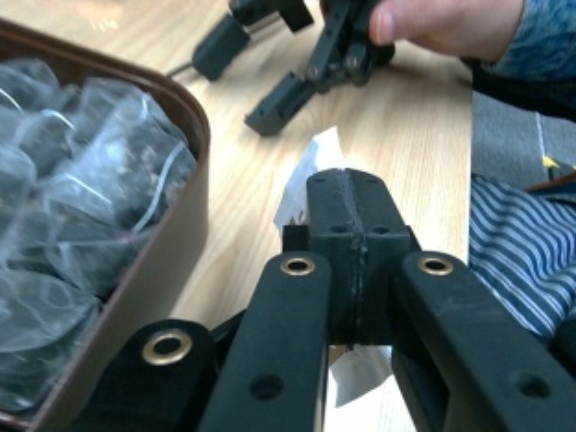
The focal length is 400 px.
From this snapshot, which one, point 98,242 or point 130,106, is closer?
point 98,242

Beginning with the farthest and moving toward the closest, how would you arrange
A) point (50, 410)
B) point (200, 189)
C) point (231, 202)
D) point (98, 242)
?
point (231, 202) → point (200, 189) → point (98, 242) → point (50, 410)

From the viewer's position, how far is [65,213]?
0.134 metres

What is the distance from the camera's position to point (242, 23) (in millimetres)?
257

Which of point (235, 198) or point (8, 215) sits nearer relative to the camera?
point (8, 215)

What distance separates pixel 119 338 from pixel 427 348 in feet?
0.308

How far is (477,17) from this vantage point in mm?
237

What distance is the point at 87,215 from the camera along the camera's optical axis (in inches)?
5.37

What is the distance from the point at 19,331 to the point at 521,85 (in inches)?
13.49

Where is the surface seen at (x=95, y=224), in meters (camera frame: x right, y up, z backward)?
(-0.064, -0.003, -0.136)

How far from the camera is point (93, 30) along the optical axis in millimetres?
287

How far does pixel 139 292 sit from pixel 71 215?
3.5cm

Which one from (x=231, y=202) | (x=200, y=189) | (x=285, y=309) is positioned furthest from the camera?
(x=231, y=202)

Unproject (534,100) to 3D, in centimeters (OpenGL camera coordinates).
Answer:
(21.4, 10.0, -33.2)

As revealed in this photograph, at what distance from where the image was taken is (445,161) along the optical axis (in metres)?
0.265

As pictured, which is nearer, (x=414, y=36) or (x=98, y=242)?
(x=98, y=242)

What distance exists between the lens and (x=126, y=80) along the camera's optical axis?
0.556 feet

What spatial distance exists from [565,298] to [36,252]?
0.268 metres

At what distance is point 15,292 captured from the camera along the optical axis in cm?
11.5

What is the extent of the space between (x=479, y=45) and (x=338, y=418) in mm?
247

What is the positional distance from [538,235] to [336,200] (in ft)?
0.768

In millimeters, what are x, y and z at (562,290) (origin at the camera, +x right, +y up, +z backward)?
(167, -46, -232)

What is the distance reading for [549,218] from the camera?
288 millimetres
